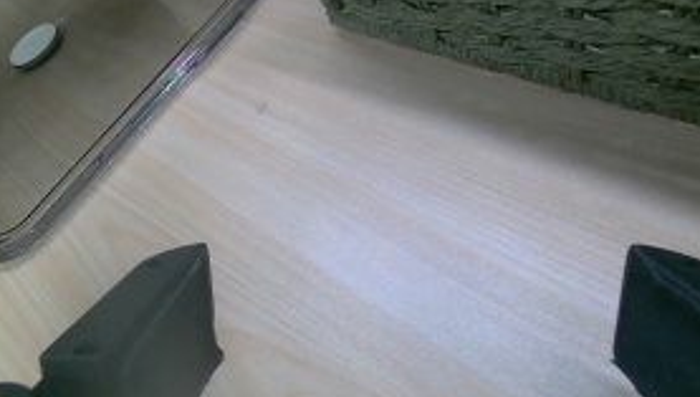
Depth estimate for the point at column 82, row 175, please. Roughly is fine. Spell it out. Twenty-six centimetres
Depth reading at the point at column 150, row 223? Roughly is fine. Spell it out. Twenty-two centimetres
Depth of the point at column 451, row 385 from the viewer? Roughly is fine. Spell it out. Fourteen centimetres
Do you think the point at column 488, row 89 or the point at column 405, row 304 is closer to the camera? The point at column 405, row 304
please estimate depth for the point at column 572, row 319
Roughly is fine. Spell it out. Fourteen centimetres
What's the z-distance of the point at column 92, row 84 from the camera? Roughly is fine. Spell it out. Thirty centimetres
